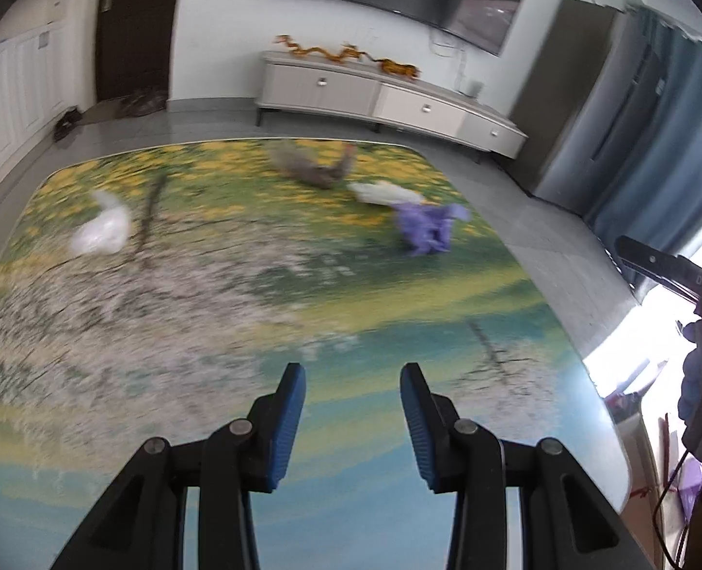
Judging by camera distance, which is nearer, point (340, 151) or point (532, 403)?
point (532, 403)

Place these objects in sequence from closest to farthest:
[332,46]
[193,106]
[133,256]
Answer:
[133,256], [332,46], [193,106]

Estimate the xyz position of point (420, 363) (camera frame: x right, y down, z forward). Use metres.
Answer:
(0.049, 0.055, 0.201)

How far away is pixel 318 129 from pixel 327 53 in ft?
1.59

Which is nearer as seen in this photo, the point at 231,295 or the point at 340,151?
the point at 231,295

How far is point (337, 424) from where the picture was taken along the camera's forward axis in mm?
161

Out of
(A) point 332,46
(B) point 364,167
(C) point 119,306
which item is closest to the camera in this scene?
(C) point 119,306

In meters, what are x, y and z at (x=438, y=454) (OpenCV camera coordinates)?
(0.023, 0.046, 0.068)

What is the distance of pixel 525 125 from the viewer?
1726 mm

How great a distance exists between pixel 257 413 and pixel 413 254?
0.22 m

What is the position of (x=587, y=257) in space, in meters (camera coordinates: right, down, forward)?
(1.634, -0.203, 1.573)

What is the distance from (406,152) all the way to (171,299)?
0.40 metres

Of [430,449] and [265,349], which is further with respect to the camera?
[265,349]

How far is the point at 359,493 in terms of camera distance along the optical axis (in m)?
0.14

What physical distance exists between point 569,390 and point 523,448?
0.22 meters

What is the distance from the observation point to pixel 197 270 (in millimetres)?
205

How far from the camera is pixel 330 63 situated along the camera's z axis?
1.26 metres

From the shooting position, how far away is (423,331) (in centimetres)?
21.9

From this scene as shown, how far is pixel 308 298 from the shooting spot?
0.703 ft

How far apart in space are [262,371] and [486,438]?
13.8 cm

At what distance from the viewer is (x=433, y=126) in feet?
5.32

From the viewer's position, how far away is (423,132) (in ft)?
5.44

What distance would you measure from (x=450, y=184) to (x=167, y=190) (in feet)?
1.20
